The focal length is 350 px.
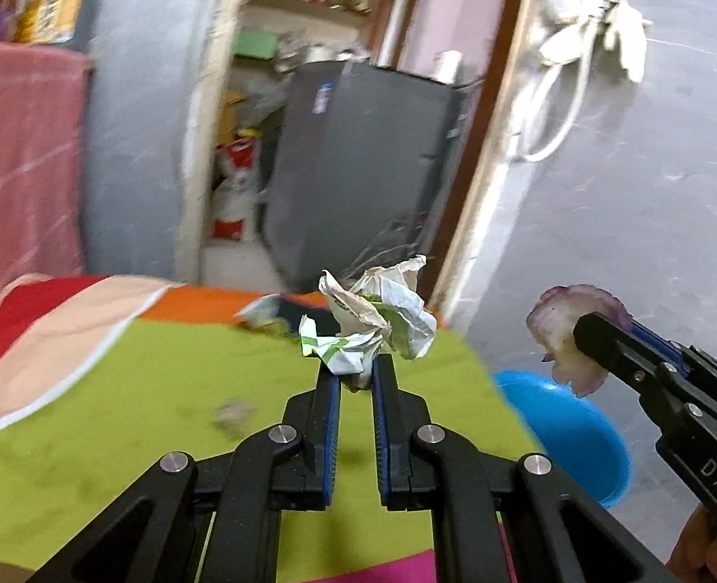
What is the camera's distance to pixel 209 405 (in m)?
0.220

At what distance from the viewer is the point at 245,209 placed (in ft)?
4.979

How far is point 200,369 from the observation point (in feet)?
0.791

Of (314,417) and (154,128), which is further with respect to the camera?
(154,128)

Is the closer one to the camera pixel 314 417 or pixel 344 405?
pixel 314 417

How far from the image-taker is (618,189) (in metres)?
0.615

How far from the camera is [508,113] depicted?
75.6 cm

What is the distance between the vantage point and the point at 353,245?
47.76 inches

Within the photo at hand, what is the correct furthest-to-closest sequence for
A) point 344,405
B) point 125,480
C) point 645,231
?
point 645,231
point 344,405
point 125,480

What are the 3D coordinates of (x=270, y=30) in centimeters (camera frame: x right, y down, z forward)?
(-45.1, -135.0, 140.9)

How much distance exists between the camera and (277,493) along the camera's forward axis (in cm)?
6.5

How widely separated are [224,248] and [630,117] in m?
1.548

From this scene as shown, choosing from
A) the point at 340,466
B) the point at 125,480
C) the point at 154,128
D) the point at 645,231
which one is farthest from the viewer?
the point at 645,231

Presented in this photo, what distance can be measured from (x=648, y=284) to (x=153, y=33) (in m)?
1.073

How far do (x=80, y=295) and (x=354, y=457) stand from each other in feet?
0.905

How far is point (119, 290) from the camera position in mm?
282

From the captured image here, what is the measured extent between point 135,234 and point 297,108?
0.855 meters

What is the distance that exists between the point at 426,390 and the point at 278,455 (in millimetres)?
218

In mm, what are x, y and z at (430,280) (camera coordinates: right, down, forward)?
(219, -33, 1059)

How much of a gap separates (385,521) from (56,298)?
325mm

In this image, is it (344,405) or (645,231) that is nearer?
(344,405)

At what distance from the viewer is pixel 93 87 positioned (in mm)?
399

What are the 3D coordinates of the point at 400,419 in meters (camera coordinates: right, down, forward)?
(0.011, 0.033, 0.085)
